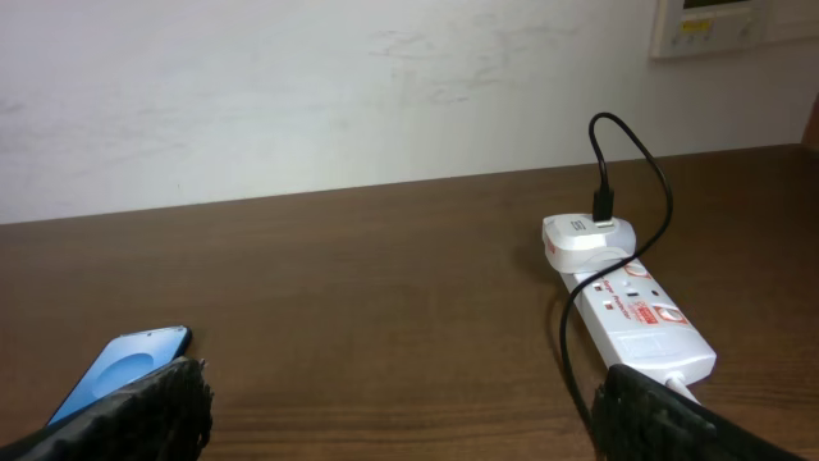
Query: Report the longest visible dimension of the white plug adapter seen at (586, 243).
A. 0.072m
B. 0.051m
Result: A.
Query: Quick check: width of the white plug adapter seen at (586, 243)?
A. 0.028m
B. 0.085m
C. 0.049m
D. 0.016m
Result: C.
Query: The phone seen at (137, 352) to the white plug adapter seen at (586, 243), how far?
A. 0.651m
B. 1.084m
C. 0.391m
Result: C.
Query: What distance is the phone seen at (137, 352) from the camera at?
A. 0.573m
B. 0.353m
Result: B.
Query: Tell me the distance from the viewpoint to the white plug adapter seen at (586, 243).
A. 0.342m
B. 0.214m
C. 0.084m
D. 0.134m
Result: A.
